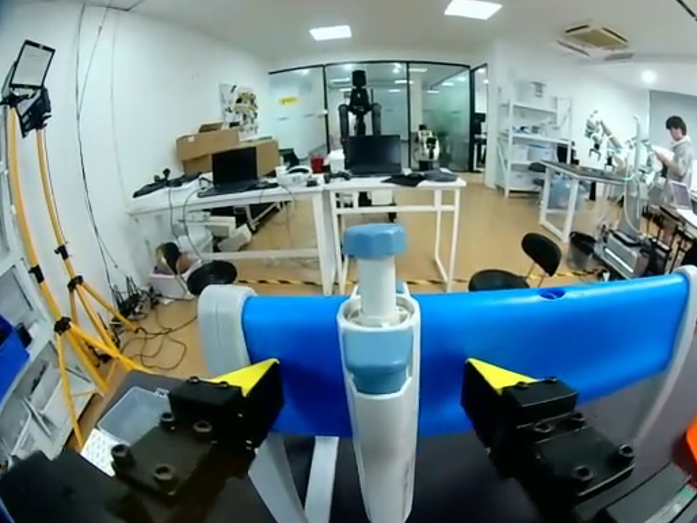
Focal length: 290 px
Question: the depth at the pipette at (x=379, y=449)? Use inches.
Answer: 3.3 inches or so.

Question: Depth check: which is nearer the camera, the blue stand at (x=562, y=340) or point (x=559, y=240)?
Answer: Should be the blue stand at (x=562, y=340).

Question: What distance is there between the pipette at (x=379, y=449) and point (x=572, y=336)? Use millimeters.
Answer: I get 94 millimeters.

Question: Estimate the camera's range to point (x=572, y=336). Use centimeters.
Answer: About 9.5 centimeters from the camera.

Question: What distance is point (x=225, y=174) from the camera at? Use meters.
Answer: The camera is 1.779 meters from point (x=225, y=174).

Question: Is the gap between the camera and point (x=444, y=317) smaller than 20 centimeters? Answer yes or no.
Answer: yes

